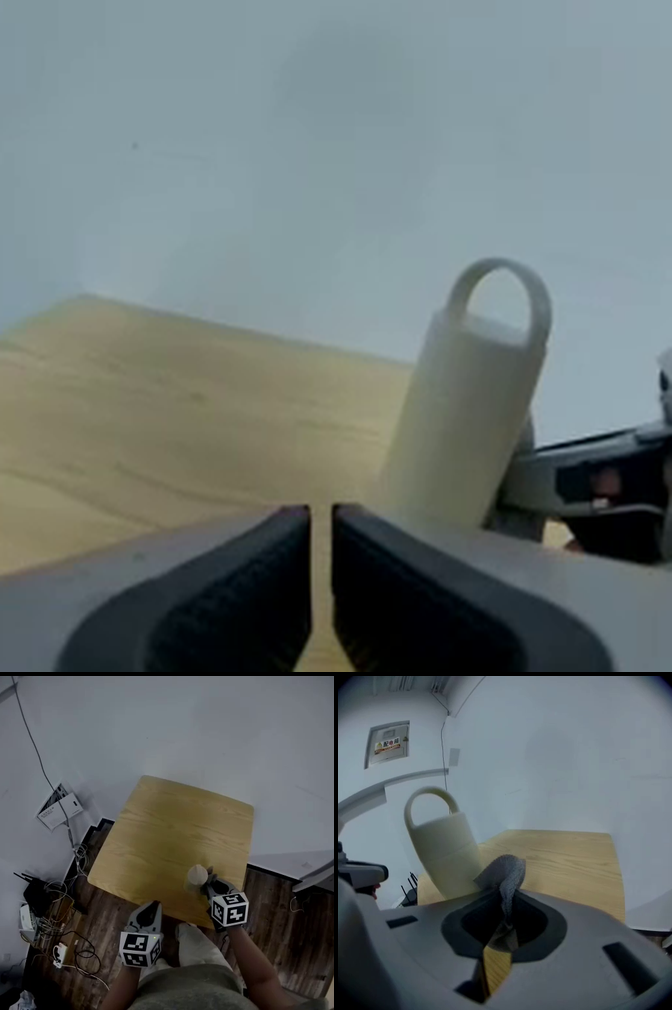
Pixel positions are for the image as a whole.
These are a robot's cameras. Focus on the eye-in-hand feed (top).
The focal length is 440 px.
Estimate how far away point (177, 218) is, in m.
0.650
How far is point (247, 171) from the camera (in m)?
0.643
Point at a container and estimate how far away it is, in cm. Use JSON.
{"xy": [471, 415], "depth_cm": 18.4}
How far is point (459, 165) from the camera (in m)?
0.655
